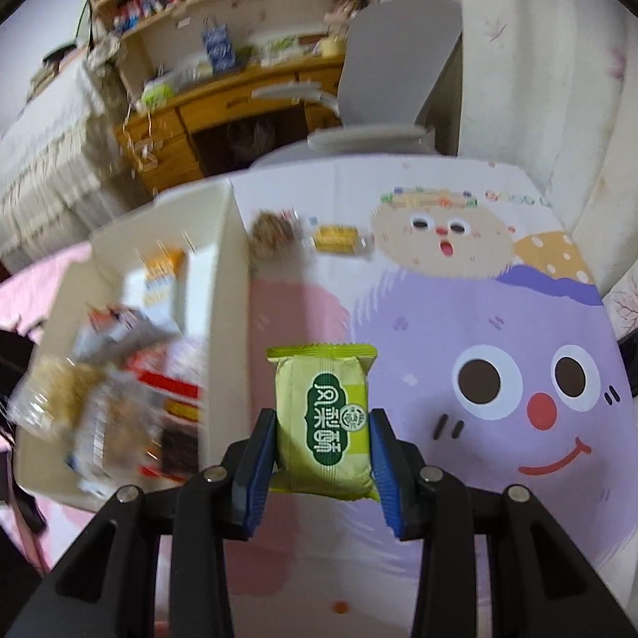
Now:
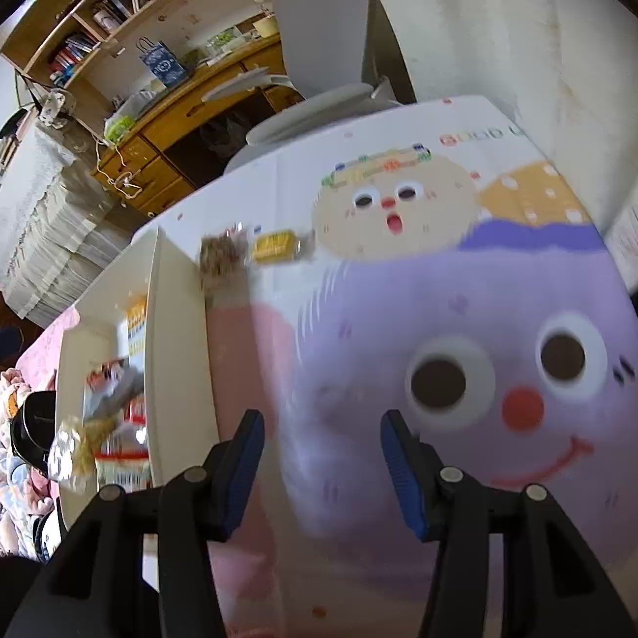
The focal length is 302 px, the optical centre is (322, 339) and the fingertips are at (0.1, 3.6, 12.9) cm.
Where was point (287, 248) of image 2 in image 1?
[353, 242]
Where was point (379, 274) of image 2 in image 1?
[431, 285]
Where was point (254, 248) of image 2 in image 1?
[316, 234]
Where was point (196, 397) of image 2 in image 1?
[232, 360]
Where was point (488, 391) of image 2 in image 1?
[517, 394]
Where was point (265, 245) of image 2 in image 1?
[329, 233]
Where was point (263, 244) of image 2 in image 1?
[327, 232]
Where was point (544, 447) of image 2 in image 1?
[557, 443]
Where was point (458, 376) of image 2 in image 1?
[495, 377]
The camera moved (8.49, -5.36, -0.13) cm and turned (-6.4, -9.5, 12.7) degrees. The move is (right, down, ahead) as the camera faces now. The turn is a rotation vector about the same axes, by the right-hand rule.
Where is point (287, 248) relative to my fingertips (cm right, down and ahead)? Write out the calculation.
In image 1: (353, 242)
Lens distortion: small
Without the rotation = (353, 242) rotated by (6.4, 9.5, -12.7) degrees = (379, 190)
Parallax in x = 379 - 287 = 92 px
Pixels from centre = 379 - 322 = 57 px
Depth = (focal length * move right - pixels from centre * move ahead) / parallax = (302 * 8.49 - 57 * (-0.13)) / 92 = (2563.98 - (-7.41)) / 92 = 2571.39 / 92 = 27.9 cm
Right of the camera ≈ -3.3 cm
Down from the camera ≈ -8.7 cm
Offset = (right, down, depth) - fingertips = (-3.3, -8.7, 27.9) - (0.1, 3.6, 12.9) = (-3.4, -12.3, 15.0) cm
If I closed now, would that point be between the fingertips? no
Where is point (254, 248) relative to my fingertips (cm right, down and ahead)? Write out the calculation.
In image 1: (316, 234)
Lens distortion: small
Without the rotation = (316, 234) rotated by (6.4, 9.5, -12.7) degrees = (339, 193)
Parallax in x = 339 - 254 = 85 px
Pixels from centre = 339 - 322 = 17 px
Depth = (focal length * move right - pixels from centre * move ahead) / parallax = (302 * 8.49 - 17 * (-0.13)) / 85 = (2563.98 - (-2.21)) / 85 = 2566.19 / 85 = 30.2 cm
Right of the camera ≈ -7.1 cm
Down from the camera ≈ -9.5 cm
Offset = (right, down, depth) - fingertips = (-7.1, -9.5, 30.2) - (0.1, 3.6, 12.9) = (-7.2, -13.1, 17.3) cm
If I closed now, would that point be between the fingertips? no
